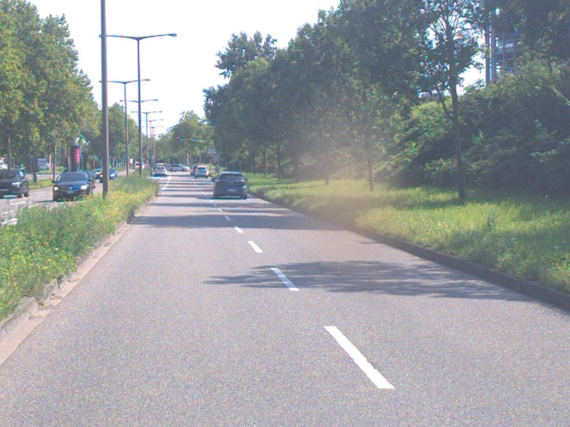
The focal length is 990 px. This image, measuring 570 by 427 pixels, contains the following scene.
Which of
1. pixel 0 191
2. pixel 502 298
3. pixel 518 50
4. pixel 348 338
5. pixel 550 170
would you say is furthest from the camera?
pixel 0 191

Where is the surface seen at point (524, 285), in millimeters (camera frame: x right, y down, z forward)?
(3147, 903, 13298)

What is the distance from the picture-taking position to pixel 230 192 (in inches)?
2060

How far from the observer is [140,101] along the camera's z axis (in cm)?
6703

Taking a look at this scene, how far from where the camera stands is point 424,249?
18.8 meters

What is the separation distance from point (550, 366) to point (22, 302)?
16.3 ft

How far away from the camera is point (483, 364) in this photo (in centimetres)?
824

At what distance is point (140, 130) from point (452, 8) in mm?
38292

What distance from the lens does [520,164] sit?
109 ft

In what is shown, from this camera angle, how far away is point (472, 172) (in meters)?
38.5

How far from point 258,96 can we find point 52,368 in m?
67.8

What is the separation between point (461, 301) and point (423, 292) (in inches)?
35.0

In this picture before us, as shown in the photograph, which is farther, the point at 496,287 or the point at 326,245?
the point at 326,245

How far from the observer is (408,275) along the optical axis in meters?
15.1

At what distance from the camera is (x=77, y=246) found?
1479 cm

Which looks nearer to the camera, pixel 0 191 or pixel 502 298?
pixel 502 298

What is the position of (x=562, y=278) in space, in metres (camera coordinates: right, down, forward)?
(3.36, 0.74, 12.26)

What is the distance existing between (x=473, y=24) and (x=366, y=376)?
26.0 meters

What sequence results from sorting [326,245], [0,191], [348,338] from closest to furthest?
1. [348,338]
2. [326,245]
3. [0,191]

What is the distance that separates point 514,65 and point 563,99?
44.9ft

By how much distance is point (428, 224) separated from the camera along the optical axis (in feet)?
68.6

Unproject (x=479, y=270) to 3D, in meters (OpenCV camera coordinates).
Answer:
(2.97, 0.82, 15.39)

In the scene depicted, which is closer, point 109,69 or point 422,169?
point 109,69
